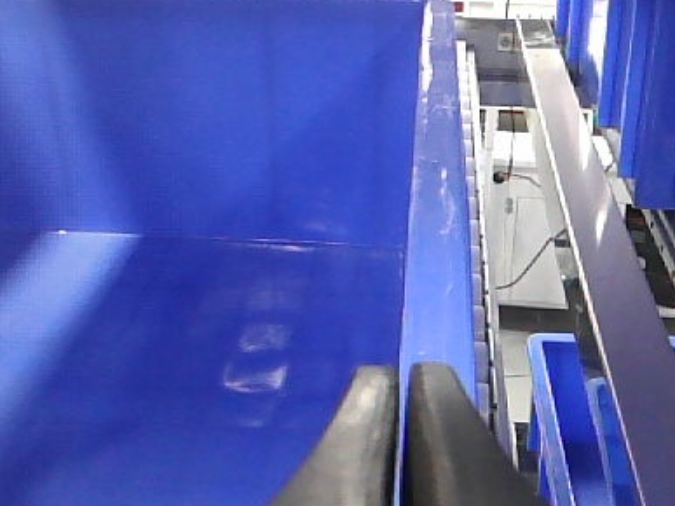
The picture puts the surface at [225, 257] at a depth of 22.6 in.
From the lens, the surface at [674, 205] is about 23.9 in away.
As for the surface at [321, 356] and the surface at [398, 208], the farther away is the surface at [398, 208].
